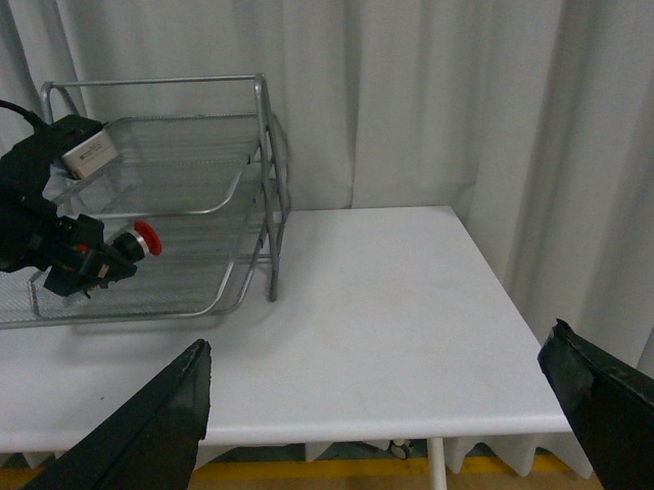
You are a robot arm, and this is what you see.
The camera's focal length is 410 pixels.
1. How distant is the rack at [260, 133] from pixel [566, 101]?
483mm.
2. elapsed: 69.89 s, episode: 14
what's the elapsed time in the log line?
69.89 s
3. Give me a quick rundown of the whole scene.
A white table stands in front of light grey-white curtains, with a metal mesh rack on its left side and the right side left clear. A black robotic device with a cable comes in from the left, next to a round item with a red rim. Two dark gripper fingers show at the lower left and right edges, and a yellow strip is visible on the floor below the table.
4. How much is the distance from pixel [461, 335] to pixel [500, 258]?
312mm.
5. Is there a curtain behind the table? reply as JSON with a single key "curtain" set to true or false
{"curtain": true}
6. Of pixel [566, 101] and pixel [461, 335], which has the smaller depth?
Pixel [461, 335].
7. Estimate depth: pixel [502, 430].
374mm.
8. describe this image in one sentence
A wrist-camera view of a white table with a silver wire mesh rack on its left side, a black robotic gripper reaching in front of the rack, and pale curtains behind.
